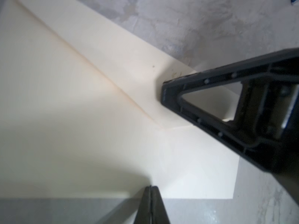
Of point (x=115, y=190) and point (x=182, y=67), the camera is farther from point (x=182, y=67).
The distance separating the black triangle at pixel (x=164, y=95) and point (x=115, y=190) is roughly 7cm.
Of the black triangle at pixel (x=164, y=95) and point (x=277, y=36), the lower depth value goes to the black triangle at pixel (x=164, y=95).
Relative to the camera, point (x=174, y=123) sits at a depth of 11cm.
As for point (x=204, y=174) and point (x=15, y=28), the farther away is point (x=204, y=174).
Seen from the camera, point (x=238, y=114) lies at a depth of 9cm.
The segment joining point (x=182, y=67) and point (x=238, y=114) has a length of 6cm.
